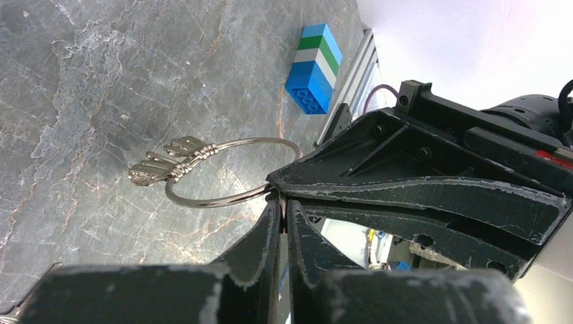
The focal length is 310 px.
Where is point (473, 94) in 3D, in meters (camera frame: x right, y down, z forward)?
(0.401, -0.146, 0.670)

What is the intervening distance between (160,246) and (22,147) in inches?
4.69

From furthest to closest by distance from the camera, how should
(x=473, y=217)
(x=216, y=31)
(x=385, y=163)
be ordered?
1. (x=216, y=31)
2. (x=385, y=163)
3. (x=473, y=217)

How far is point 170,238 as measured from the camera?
260 mm

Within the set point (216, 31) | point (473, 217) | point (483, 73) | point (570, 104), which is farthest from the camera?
point (483, 73)

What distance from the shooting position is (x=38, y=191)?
0.179 metres

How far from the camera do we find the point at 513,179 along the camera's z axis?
0.133 meters

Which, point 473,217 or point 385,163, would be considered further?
point 385,163

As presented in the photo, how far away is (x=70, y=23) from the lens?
0.186 metres

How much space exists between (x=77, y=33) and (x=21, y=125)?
0.209ft

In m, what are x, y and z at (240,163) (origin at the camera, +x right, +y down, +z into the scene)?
(-0.048, 0.002, 0.327)

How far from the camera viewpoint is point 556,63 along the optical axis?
0.552 m

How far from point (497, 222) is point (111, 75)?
0.236 m

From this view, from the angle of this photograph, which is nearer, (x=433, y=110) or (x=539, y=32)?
(x=433, y=110)

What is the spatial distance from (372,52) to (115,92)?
1.845 feet

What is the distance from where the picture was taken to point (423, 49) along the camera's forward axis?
629 millimetres

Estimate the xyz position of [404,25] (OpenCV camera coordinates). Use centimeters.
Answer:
(22.7, -26.2, 60.5)

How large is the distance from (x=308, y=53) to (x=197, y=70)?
0.171 metres

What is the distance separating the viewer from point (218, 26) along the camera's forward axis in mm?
287

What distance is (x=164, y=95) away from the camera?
0.803ft

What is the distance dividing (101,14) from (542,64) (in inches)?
27.10

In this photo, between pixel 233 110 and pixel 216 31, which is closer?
pixel 216 31

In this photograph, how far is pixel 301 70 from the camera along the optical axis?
0.388 metres
